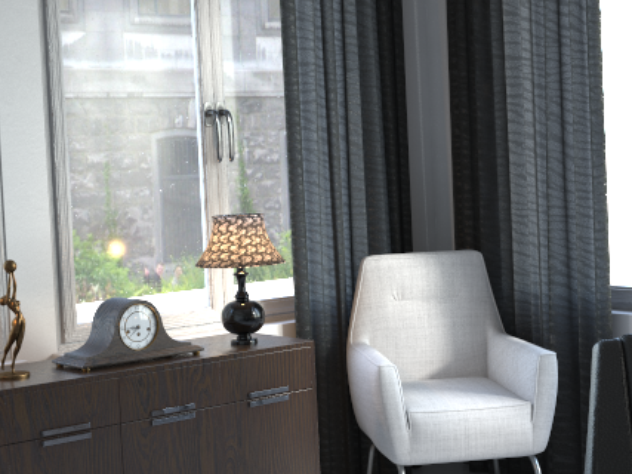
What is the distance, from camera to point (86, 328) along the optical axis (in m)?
4.09

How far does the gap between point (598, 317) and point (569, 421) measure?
376 mm

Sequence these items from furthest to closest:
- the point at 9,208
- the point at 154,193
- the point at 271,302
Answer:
the point at 271,302, the point at 154,193, the point at 9,208

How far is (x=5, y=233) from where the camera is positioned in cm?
392

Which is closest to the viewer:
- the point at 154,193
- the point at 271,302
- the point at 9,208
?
the point at 9,208

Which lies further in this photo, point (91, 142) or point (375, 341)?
point (375, 341)

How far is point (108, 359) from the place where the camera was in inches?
144

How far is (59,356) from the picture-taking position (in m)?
3.99

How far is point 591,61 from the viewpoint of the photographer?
4.28 m

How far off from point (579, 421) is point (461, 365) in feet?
1.44

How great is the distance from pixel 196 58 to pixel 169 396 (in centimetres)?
123

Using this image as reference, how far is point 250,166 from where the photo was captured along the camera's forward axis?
4519 mm

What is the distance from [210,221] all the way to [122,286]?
388 millimetres

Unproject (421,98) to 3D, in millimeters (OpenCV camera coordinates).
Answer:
(399, -527, 4995)

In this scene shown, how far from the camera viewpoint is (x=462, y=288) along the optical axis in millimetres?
4578

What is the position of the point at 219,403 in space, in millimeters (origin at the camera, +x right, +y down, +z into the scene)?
(-281, 485, 3824)

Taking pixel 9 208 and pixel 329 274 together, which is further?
pixel 329 274

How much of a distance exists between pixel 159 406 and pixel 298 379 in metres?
0.50

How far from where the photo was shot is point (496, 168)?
4.69m

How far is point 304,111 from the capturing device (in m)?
4.48

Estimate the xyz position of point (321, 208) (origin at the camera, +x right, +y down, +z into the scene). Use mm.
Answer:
(20, -100, 4538)

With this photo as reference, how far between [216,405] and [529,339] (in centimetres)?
132
